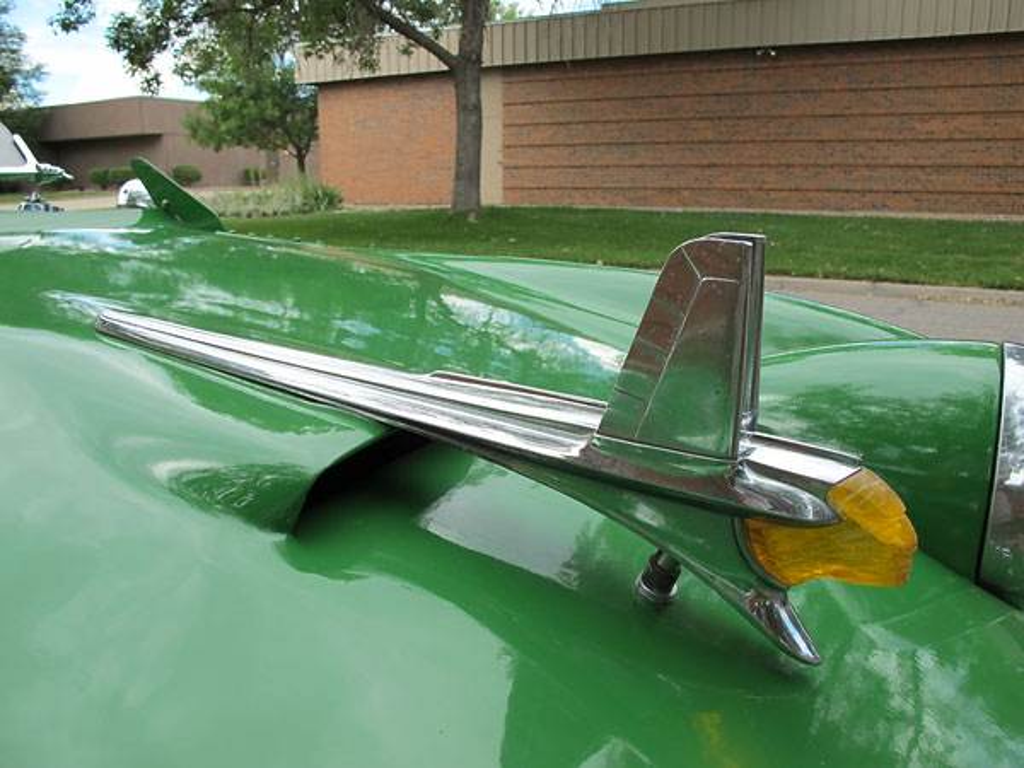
Q1. How far does the amber plastic insert lie from the point of view of this shot?
A1. about 462 mm

